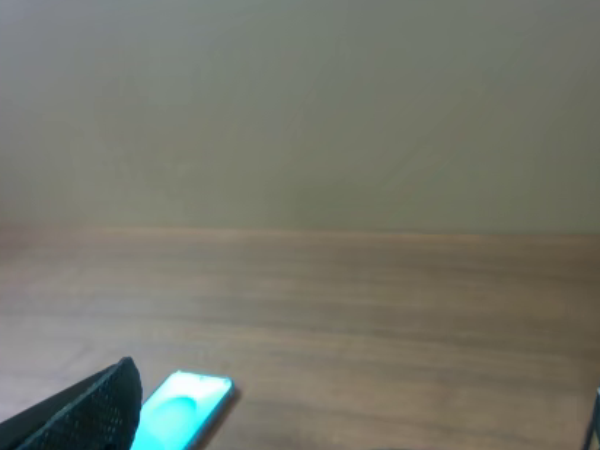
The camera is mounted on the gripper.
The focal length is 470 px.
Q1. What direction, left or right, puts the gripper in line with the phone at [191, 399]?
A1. The answer is left.

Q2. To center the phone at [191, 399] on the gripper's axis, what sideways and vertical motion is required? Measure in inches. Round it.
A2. Go 6 in left and 9 in down.

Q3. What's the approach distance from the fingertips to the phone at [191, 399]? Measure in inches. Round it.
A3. The phone at [191, 399]: 9 in.

